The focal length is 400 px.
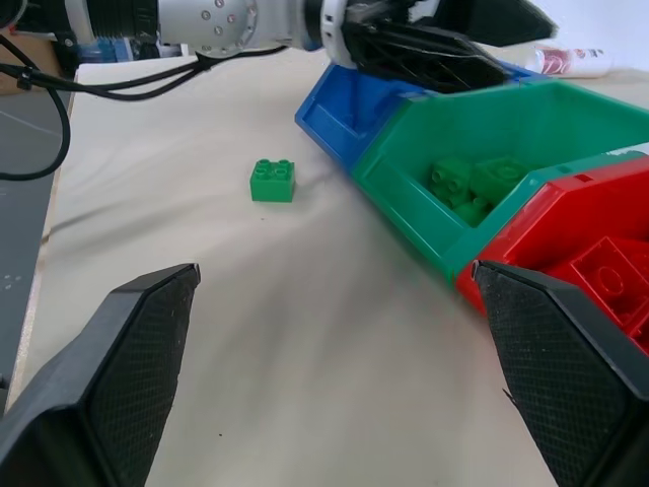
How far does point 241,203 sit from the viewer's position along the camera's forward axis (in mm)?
321

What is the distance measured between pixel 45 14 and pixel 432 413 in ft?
0.982

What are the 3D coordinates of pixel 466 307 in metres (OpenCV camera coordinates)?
(0.085, 0.037, 0.228)

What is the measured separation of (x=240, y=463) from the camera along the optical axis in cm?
16.4

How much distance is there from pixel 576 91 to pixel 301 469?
1.068 ft

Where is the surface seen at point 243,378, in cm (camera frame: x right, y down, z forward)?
(-3.7, 6.7, 19.6)

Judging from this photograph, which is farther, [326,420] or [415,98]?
[415,98]

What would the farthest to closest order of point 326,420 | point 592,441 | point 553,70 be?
point 553,70
point 326,420
point 592,441

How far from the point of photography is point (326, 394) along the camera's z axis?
189 millimetres

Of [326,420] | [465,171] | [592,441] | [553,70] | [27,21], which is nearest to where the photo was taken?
[592,441]

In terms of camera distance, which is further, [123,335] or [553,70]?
[553,70]

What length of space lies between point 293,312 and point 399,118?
15.3 cm

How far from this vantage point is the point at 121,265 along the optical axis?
262mm

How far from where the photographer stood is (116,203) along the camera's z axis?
12.64 inches

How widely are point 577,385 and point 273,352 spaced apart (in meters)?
0.162

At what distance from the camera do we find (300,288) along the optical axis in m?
0.245

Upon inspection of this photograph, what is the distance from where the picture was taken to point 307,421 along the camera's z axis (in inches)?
7.03

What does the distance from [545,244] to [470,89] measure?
0.288 ft

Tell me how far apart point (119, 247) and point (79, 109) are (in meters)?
0.304

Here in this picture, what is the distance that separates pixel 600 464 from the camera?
6.0 centimetres

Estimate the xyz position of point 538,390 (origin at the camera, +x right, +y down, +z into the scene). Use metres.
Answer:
(0.041, 0.028, 0.074)

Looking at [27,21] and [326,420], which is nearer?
[326,420]

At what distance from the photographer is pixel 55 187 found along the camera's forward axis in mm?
341
